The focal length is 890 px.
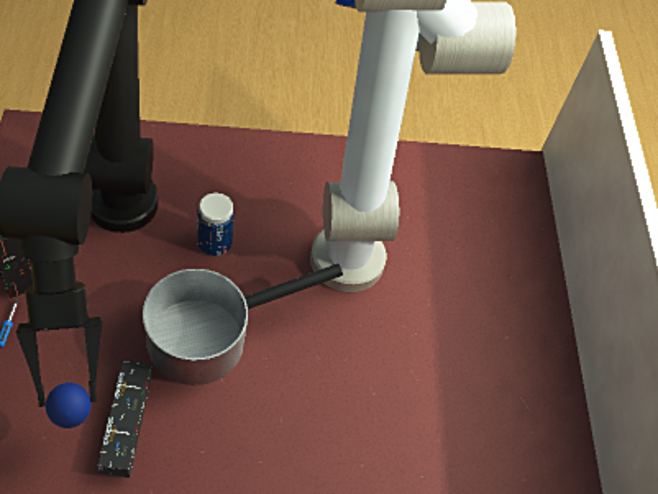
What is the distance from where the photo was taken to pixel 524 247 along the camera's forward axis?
1.701 m

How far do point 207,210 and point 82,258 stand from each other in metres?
0.252

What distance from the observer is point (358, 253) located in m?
1.541

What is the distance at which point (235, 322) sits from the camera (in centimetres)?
152.4

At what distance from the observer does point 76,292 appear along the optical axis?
1.212 m

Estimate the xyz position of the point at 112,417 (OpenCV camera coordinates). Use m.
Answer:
(-0.338, 0.267, 1.363)

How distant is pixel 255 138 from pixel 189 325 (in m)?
0.451

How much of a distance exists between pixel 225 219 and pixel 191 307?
166 mm

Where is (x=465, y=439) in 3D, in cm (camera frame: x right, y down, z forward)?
(21.5, 30.7, 146.4)

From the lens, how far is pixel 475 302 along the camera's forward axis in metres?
1.616

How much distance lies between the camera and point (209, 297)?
1530 mm

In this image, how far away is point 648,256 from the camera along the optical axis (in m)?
1.350

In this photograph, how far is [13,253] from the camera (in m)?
1.406

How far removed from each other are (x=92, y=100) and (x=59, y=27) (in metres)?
1.710

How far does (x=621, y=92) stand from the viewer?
1518 mm

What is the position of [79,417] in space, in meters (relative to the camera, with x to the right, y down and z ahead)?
(-0.361, 0.248, 1.258)
